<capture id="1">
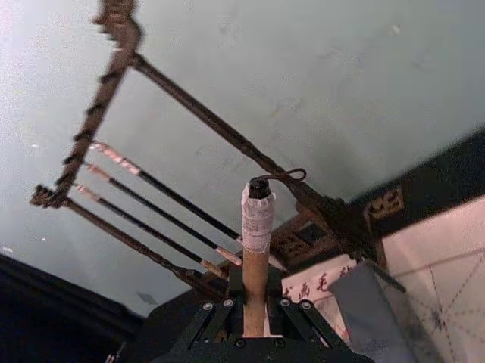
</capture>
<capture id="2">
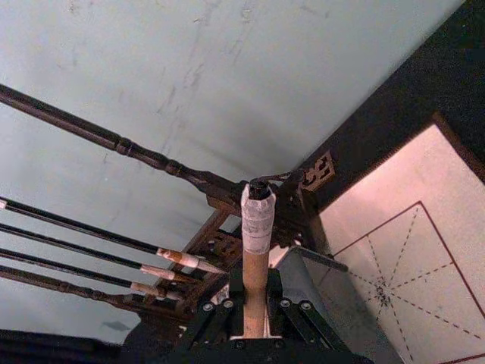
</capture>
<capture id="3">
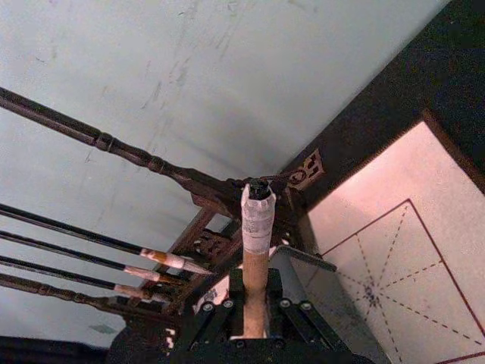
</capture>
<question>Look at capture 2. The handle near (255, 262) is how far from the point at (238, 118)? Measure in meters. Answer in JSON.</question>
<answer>{"result_m": 0.227}</answer>
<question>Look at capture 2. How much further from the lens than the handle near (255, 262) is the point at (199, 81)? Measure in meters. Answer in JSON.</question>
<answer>{"result_m": 0.164}</answer>
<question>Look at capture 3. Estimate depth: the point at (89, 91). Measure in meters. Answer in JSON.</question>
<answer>{"result_m": 0.309}</answer>
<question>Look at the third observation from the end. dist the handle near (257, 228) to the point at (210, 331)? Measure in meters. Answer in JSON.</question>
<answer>{"result_m": 0.049}</answer>
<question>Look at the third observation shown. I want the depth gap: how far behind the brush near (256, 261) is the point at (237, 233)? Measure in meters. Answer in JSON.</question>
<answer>{"result_m": 0.159}</answer>
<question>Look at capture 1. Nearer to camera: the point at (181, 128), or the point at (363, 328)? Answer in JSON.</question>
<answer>{"result": "point at (363, 328)"}</answer>
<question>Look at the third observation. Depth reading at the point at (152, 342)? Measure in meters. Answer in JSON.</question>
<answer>{"result_m": 0.386}</answer>
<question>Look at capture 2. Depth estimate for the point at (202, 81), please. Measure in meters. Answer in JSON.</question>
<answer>{"result_m": 0.311}</answer>
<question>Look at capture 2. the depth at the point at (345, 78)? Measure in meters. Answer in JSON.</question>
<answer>{"result_m": 0.310}</answer>
